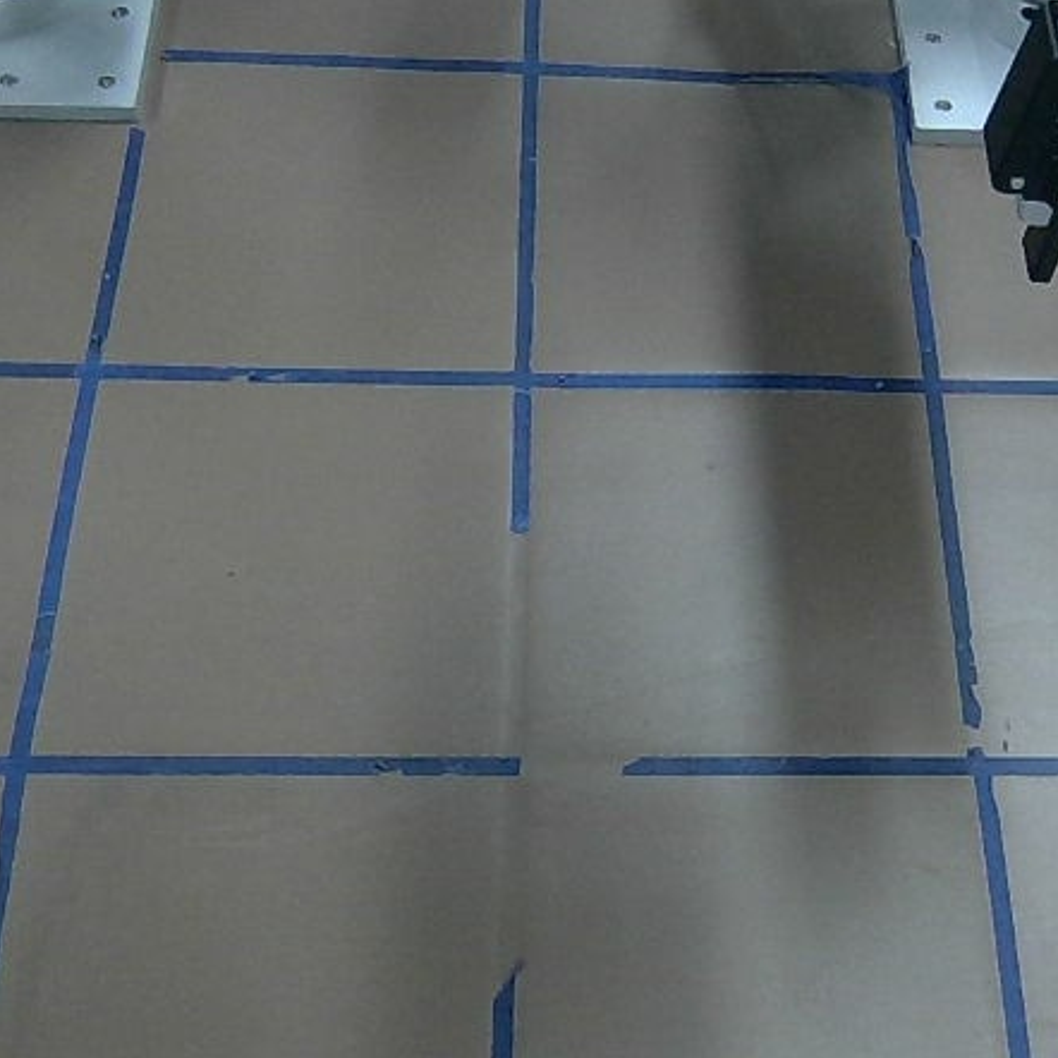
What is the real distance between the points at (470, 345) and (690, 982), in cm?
39.4
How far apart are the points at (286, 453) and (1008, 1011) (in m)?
0.486
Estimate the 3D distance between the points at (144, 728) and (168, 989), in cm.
13.5
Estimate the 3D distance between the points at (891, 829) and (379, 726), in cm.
26.7
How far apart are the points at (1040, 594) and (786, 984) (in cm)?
25.9
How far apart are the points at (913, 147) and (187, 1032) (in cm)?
67.9
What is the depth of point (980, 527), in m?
0.937
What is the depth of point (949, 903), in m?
0.826
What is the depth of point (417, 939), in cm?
80.6
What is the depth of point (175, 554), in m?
0.902
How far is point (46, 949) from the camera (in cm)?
79.7
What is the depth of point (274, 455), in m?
0.938
